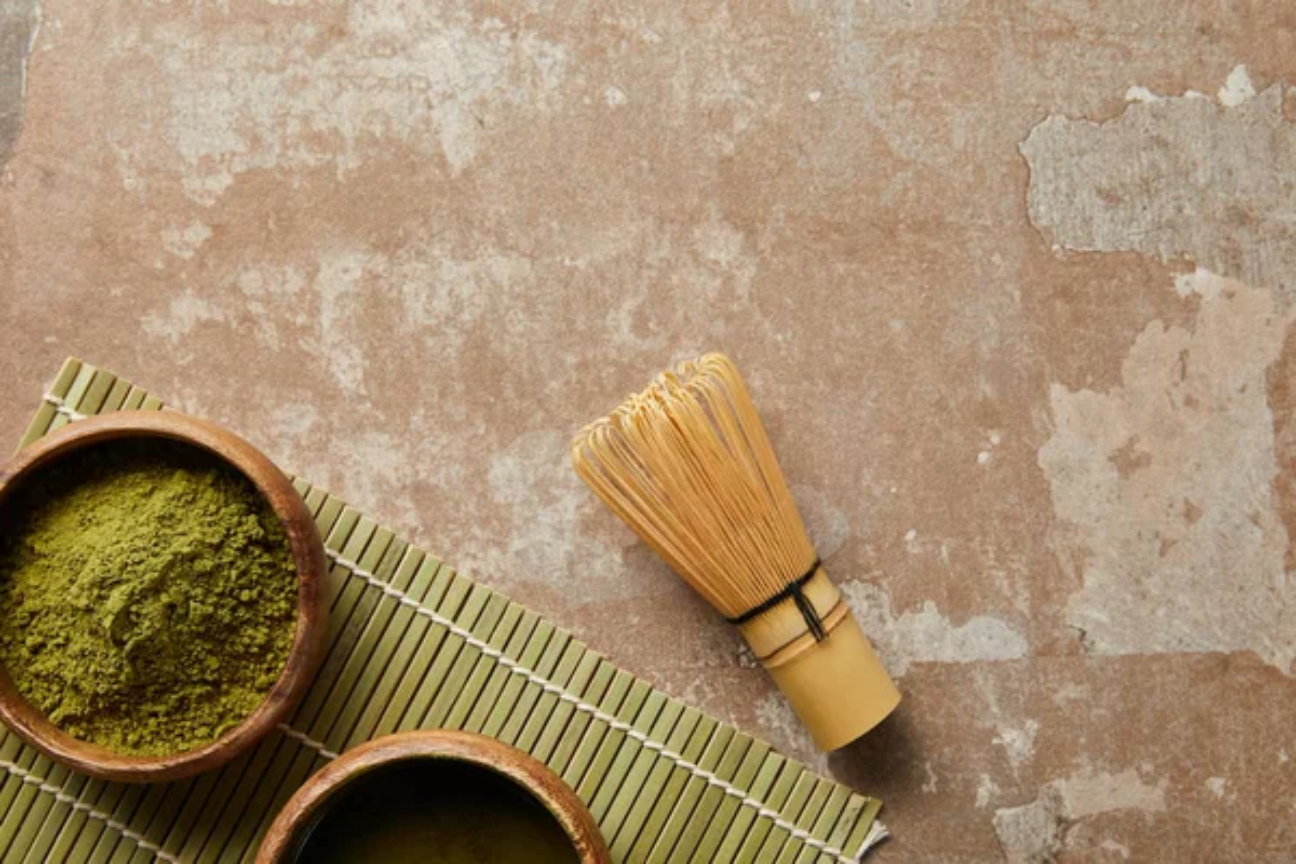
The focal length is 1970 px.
Operator: From where this photo was taken, how far away is the bamboo whisk?
Robot: 0.522 m
Operator: How long is the bamboo whisk physically?
Robot: 0.108 m
